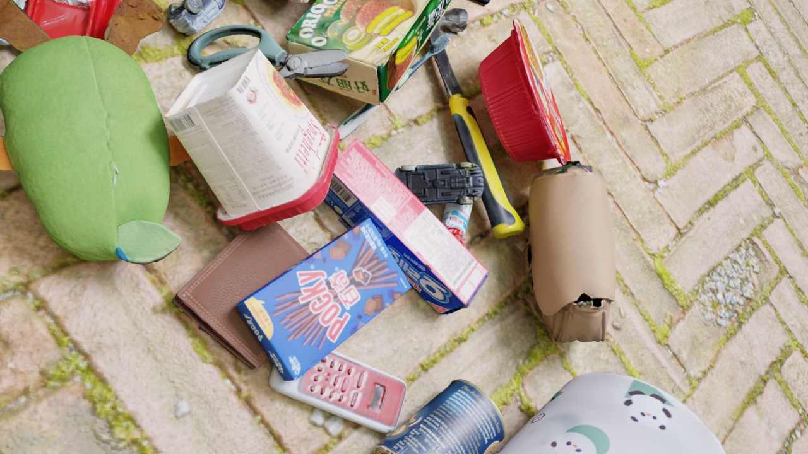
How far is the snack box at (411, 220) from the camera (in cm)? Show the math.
Endpoints: (335, 165), (472, 299)
Physical span: about 20.6 cm
Span in pixels = sqrt((472 - 335)^2 + (299 - 165)^2) = 192 px
Focal length: about 580 px
Distance = focal length * physical span / span in pixels = 580 * 20.6 / 192 = 62.2 cm
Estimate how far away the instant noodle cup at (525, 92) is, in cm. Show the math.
Endpoints: (512, 21), (567, 162)
Physical span: about 18.8 cm
Span in pixels = sqrt((567 - 512)^2 + (162 - 21)^2) = 151 px
Distance = focal length * physical span / span in pixels = 580 * 18.8 / 151 = 72.2 cm
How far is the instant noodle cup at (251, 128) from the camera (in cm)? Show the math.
Endpoints: (217, 65), (299, 215)
Physical span: about 15.2 cm
Span in pixels = sqrt((299 - 217)^2 + (215 - 65)^2) = 171 px
Distance = focal length * physical span / span in pixels = 580 * 15.2 / 171 = 51.6 cm
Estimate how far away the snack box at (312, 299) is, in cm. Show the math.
Endpoints: (261, 344), (394, 257)
Physical span: about 15.2 cm
Span in pixels = sqrt((394 - 261)^2 + (344 - 257)^2) = 159 px
Distance = focal length * physical span / span in pixels = 580 * 15.2 / 159 = 55.4 cm
